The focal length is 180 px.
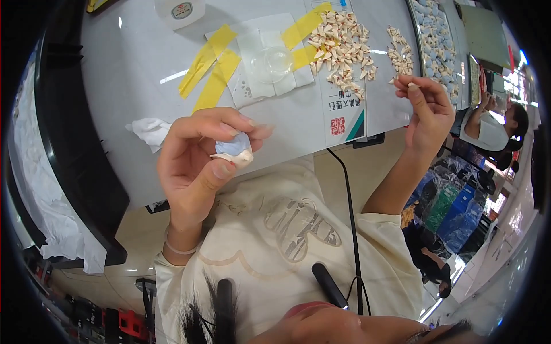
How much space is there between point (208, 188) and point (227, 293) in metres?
0.134

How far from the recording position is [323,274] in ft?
0.548

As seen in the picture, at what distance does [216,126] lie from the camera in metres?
0.098

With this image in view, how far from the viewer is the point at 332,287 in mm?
154

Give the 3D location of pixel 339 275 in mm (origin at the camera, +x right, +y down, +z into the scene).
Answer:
(72, 122, 166)

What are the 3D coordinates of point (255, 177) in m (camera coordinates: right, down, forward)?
(-0.037, 0.015, 0.305)

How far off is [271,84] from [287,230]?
0.586 ft

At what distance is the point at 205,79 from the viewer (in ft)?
0.473

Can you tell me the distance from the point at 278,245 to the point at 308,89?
18.9 centimetres

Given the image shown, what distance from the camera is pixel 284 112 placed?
0.189 m

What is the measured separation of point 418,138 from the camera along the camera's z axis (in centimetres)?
16.5

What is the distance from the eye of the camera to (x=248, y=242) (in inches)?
8.16

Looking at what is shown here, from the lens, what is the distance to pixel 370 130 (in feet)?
0.762

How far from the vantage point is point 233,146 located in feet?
0.355

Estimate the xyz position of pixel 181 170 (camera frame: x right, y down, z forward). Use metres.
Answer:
(-0.076, 0.002, 0.127)

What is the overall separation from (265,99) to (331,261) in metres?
0.199

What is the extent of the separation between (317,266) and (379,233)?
137mm
